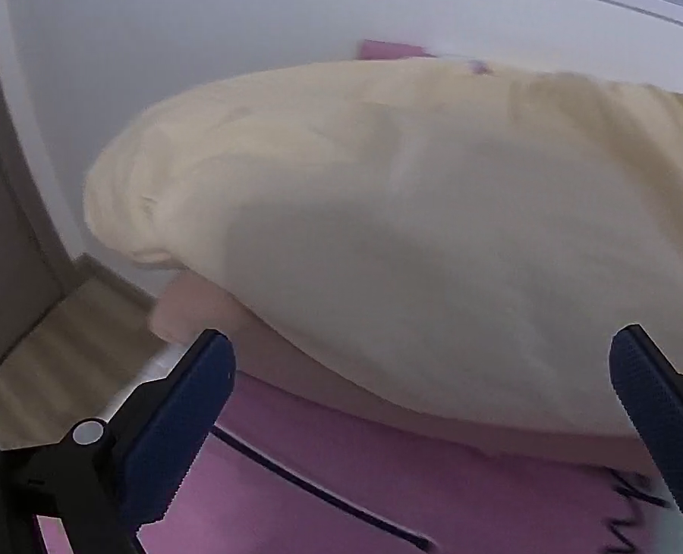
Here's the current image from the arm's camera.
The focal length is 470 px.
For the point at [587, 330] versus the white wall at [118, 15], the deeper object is the white wall at [118, 15].
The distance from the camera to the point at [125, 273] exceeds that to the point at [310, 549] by 1083 millimeters.
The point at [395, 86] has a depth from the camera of 250 millimeters.
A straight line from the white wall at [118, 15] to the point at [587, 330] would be 668 millimeters long.
